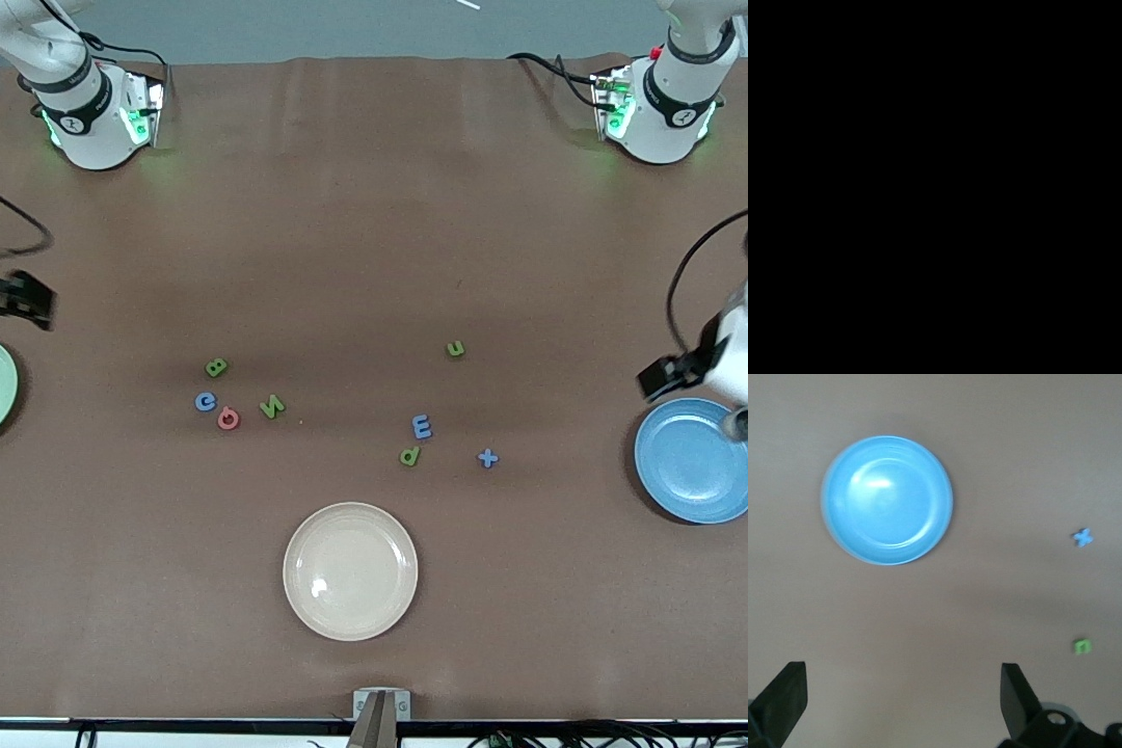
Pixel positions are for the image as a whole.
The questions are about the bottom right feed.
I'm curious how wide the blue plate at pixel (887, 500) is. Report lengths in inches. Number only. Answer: 8.1
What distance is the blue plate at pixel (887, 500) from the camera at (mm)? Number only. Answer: 528
